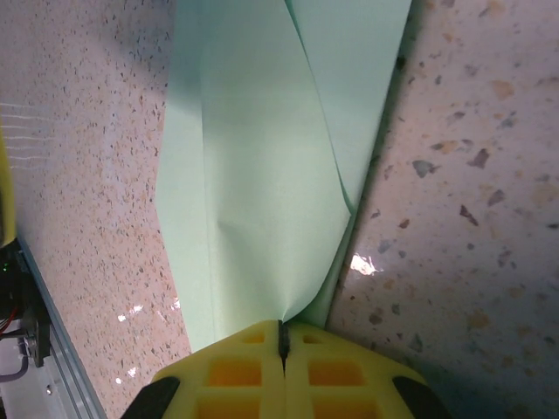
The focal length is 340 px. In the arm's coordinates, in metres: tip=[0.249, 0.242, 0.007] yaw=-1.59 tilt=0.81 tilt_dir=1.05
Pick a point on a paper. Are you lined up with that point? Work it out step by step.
Paper: pixel (262, 175)
Going straight down, the gripper lands at: (293, 335)
Gap right in the picture: about -0.006 m
Gap up in the picture: about 0.045 m
Picture right, in the arm's axes = (cos(yaw), sin(yaw)) = (cos(-1.59), sin(-1.59)) = (-0.019, -1.000)
Picture up, in the arm's axes = (-sin(yaw), cos(yaw)) = (1.000, -0.019)
Move = gap right * picture right + gap up * picture up = -0.006 * (-0.019, -1.000) + 0.045 * (1.000, -0.019) = (0.045, 0.005) m
Goal = tip + move = (0.249, 0.242) + (0.045, 0.005) = (0.294, 0.247) m
Length of the move = sqrt(0.045^2 + 0.005^2) = 0.045 m
Lined up (within 0.02 m)? 0.045 >= 0.02, so no
